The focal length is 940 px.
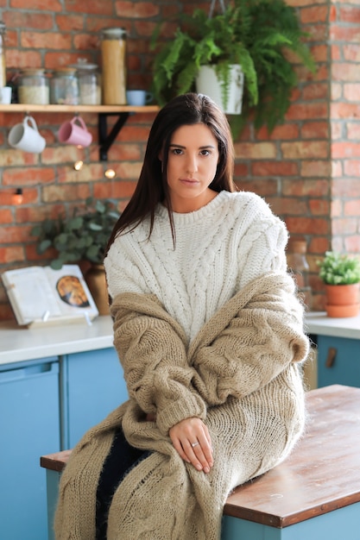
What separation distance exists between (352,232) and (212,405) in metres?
1.94

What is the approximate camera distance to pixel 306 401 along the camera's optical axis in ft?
8.33

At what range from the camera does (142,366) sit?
196 centimetres

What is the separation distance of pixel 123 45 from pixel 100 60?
0.64ft

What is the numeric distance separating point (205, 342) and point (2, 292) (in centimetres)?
172

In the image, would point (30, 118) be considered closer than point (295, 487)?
No

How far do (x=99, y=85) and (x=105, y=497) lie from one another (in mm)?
2157

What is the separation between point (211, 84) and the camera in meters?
3.60

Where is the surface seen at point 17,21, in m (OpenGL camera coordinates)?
(-0.61, 0.94, -3.55)

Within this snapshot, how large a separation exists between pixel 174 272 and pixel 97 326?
1.39 meters

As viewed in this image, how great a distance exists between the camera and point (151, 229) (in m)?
2.13

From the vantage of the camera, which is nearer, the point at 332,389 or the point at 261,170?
the point at 332,389

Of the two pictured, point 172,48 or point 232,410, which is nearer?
point 232,410

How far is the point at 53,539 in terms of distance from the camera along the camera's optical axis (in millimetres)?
2088

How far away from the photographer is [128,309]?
204 cm

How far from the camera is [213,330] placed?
199 centimetres

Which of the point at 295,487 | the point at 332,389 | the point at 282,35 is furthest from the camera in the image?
the point at 282,35

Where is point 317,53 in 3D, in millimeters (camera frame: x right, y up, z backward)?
(527, 834, -3602)

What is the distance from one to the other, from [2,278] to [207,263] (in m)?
1.61

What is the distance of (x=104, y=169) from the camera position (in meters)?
3.87

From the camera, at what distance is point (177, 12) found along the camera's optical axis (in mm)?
4055

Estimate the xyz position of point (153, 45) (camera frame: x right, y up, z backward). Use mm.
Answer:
(-106, 892, -3723)

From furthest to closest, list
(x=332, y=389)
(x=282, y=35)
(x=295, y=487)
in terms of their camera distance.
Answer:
(x=282, y=35) → (x=332, y=389) → (x=295, y=487)
